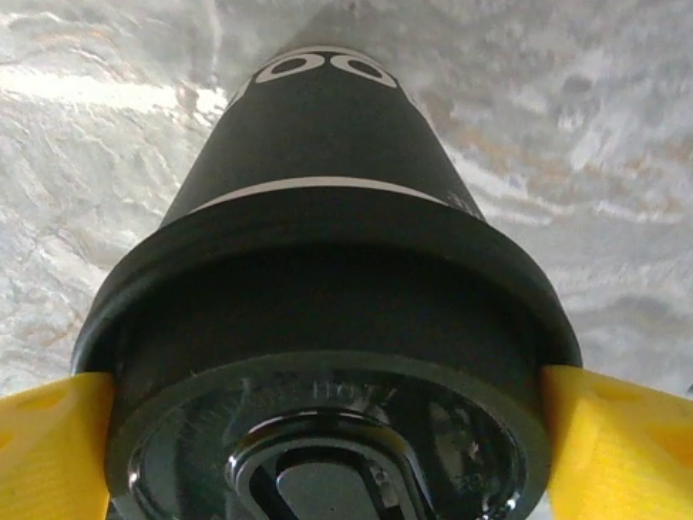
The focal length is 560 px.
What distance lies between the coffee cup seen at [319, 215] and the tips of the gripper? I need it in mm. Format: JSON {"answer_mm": 36}
